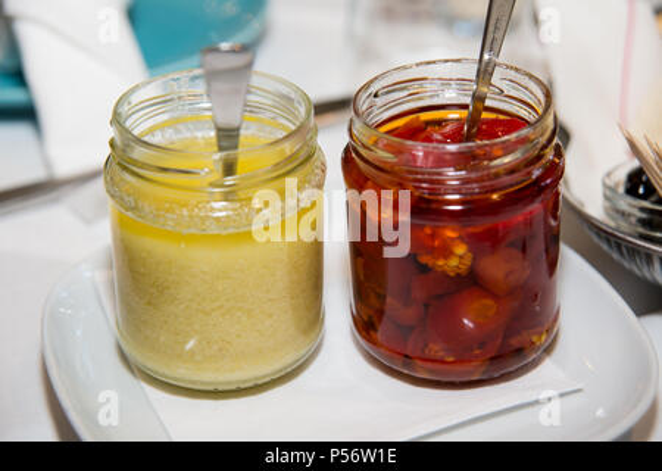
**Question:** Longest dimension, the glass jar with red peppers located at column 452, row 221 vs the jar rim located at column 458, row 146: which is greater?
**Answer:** The glass jar with red peppers, at its longest.

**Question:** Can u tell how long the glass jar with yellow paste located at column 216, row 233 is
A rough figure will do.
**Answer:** That's around 103 mm.

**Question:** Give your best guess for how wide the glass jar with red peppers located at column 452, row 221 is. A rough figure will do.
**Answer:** I'd put it at 67 mm.

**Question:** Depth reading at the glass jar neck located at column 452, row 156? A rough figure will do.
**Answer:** Estimated at 372 mm.

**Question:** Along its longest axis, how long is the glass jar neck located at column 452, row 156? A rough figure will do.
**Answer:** Around 65 mm, longest side.

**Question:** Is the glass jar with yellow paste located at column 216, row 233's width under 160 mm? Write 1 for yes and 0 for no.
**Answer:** 1

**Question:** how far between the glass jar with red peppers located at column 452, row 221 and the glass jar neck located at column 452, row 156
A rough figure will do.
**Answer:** Around 20 mm, point to point.

